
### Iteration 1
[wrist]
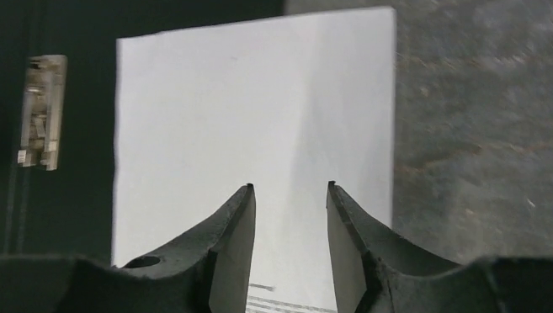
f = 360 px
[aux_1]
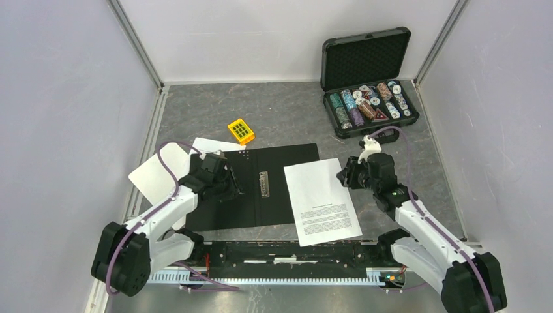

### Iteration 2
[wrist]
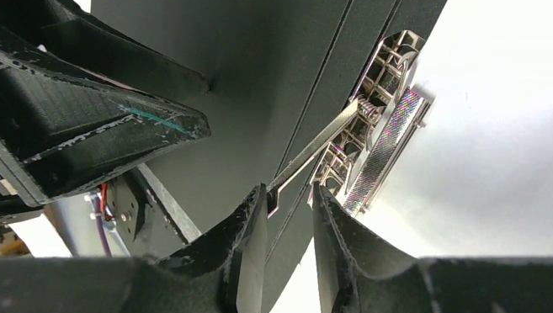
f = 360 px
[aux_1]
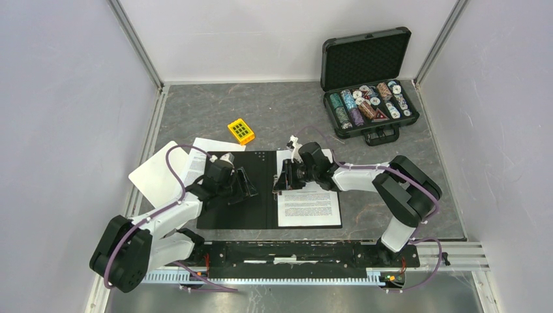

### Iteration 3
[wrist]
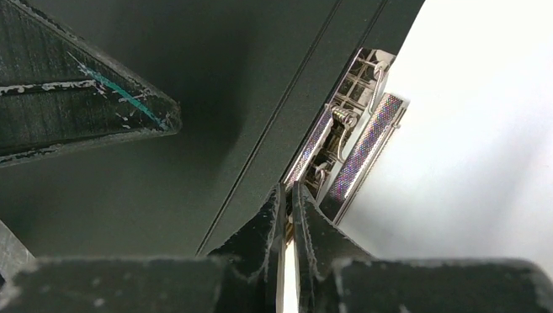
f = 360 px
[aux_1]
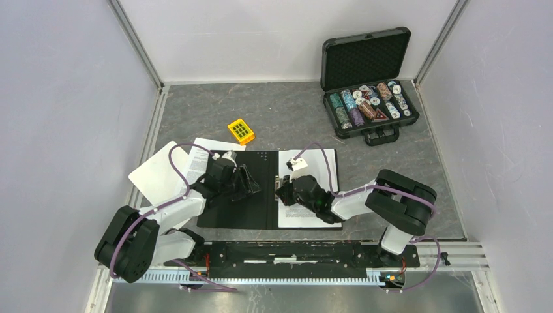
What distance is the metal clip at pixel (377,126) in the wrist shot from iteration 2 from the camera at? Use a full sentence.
The metal clip at pixel (377,126) in the wrist shot from iteration 2 is at a depth of 0.147 m.

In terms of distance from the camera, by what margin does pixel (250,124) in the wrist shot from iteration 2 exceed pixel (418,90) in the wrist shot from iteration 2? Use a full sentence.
The offset in depth of pixel (250,124) in the wrist shot from iteration 2 relative to pixel (418,90) in the wrist shot from iteration 2 is 0.080 m.

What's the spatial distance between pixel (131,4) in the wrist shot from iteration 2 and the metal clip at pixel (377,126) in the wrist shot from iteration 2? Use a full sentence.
Measured in 3D, the distance from pixel (131,4) in the wrist shot from iteration 2 to the metal clip at pixel (377,126) in the wrist shot from iteration 2 is 0.235 m.

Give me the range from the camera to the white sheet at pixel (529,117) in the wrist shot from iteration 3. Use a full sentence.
The camera depth at the white sheet at pixel (529,117) in the wrist shot from iteration 3 is 0.123 m.

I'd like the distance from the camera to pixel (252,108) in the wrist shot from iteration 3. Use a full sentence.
The camera is separated from pixel (252,108) in the wrist shot from iteration 3 by 0.178 m.

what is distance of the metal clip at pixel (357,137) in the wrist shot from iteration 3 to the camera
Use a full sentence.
The camera is separated from the metal clip at pixel (357,137) in the wrist shot from iteration 3 by 0.148 m.

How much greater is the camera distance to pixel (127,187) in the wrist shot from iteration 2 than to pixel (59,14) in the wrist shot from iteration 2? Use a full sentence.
The range offset of pixel (127,187) in the wrist shot from iteration 2 beyond pixel (59,14) in the wrist shot from iteration 2 is 0.173 m.

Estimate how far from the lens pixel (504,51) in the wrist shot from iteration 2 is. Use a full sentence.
Relative to the camera, pixel (504,51) in the wrist shot from iteration 2 sits at a depth of 0.111 m.

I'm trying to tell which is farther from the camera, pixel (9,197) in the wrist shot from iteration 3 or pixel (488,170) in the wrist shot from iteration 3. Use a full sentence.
Comparing how far pixel (9,197) in the wrist shot from iteration 3 and pixel (488,170) in the wrist shot from iteration 3 are from the camera, the farther is pixel (9,197) in the wrist shot from iteration 3.

